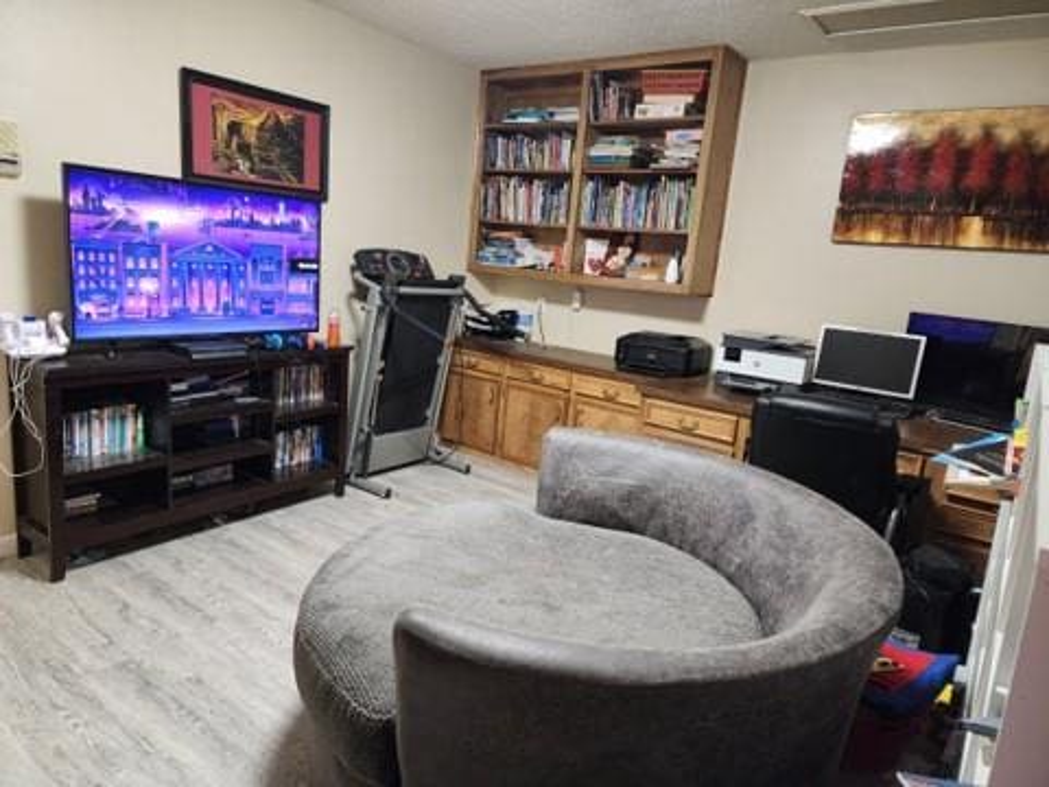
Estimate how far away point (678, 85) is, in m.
3.54
